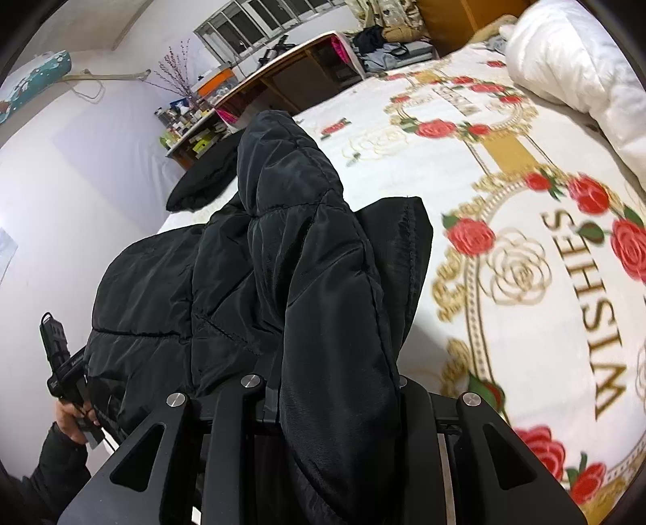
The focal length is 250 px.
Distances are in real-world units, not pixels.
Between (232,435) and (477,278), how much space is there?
28.9cm

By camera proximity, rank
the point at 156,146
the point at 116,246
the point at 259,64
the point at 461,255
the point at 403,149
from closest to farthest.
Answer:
the point at 461,255 < the point at 403,149 < the point at 116,246 < the point at 259,64 < the point at 156,146

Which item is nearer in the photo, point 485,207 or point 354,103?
point 485,207

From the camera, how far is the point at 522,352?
7.05 inches

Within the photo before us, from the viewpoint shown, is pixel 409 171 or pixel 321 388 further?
pixel 409 171

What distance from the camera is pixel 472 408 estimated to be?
0.191ft

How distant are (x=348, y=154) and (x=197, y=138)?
165.0cm

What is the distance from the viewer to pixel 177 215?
0.891 m

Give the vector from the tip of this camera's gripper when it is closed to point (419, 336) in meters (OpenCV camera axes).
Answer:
(0.107, 0.035, 0.124)

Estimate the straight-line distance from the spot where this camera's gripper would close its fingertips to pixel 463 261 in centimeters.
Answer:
23.1

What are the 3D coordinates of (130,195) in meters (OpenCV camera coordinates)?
(-1.325, -0.527, 1.288)

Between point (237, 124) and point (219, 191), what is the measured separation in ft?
2.235

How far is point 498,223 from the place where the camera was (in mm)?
268

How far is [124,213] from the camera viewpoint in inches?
49.16

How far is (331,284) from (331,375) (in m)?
0.030

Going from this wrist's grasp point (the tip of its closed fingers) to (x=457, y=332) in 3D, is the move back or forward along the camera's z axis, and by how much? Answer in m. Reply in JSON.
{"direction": "forward", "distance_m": 0.103}

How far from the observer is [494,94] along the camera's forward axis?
40.7cm

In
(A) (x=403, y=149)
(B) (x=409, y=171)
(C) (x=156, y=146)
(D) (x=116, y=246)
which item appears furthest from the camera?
(C) (x=156, y=146)

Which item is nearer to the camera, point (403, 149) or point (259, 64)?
point (403, 149)

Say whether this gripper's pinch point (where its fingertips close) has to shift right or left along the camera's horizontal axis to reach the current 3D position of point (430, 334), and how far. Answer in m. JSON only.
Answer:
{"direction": "right", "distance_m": 0.118}

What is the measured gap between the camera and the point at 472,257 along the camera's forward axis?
26.7cm

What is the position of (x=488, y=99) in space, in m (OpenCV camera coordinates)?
(0.427, -0.440, 0.410)

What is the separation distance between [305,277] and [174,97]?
2.414m

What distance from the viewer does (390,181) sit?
416mm

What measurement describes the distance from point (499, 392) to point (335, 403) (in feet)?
0.709

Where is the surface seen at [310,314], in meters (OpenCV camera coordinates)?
(-0.003, 0.014, 0.079)

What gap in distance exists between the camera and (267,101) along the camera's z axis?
1.519 meters
